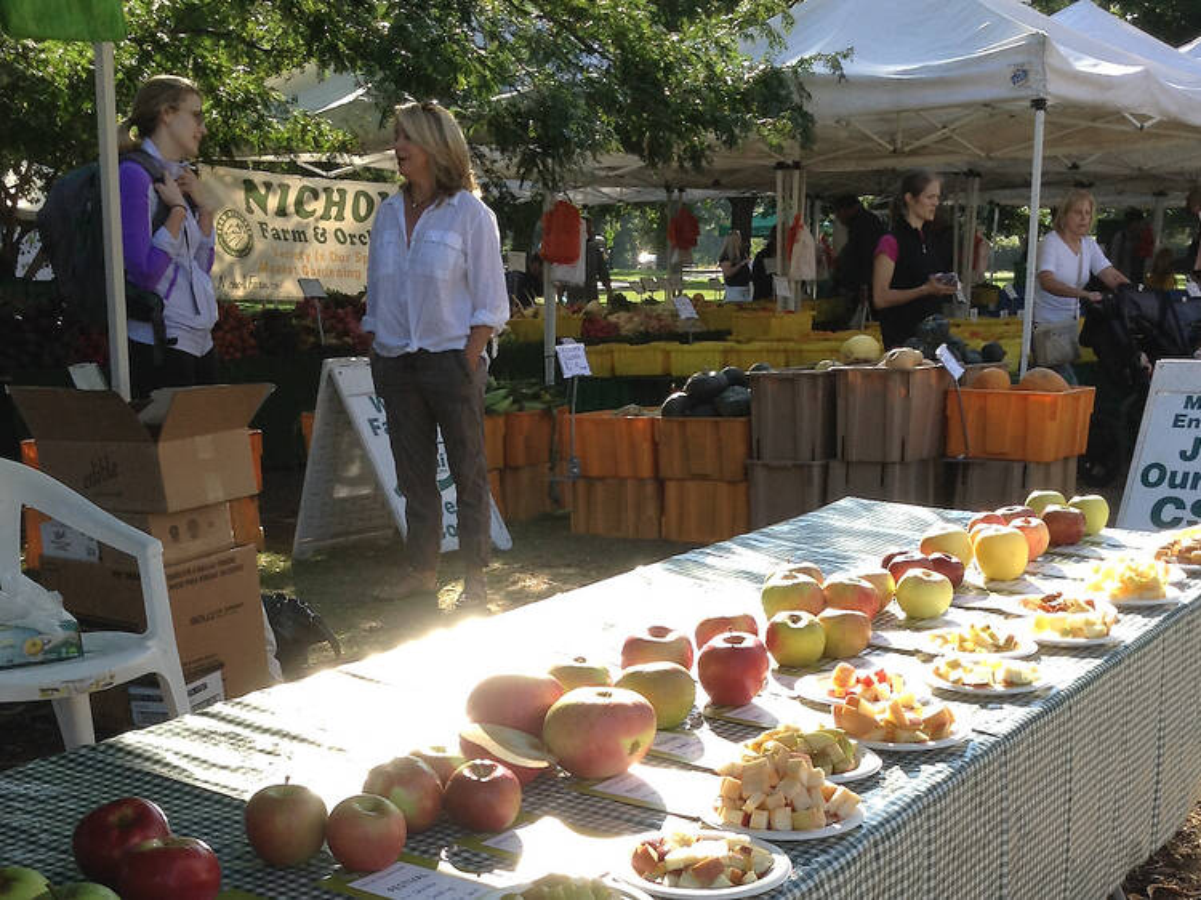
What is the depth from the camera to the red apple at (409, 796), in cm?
158.3
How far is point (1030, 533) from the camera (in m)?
3.172
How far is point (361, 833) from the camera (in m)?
1.477
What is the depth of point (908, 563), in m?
2.830
